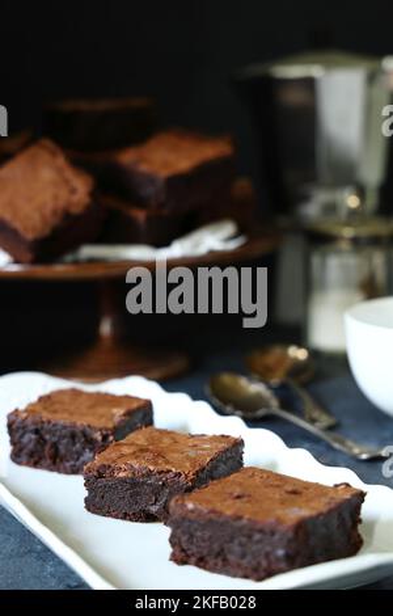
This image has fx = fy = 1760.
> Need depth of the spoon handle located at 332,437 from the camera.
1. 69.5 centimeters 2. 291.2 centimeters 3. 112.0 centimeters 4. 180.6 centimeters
3
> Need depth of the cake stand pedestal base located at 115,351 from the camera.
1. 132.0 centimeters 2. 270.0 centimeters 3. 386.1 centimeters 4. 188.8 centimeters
1
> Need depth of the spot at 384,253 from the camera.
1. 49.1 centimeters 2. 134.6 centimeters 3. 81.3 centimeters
2
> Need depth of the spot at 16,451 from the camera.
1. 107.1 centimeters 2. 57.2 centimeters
1
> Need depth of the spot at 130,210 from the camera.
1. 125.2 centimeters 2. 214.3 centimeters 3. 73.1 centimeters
1
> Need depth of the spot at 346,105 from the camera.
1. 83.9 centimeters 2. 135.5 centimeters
2
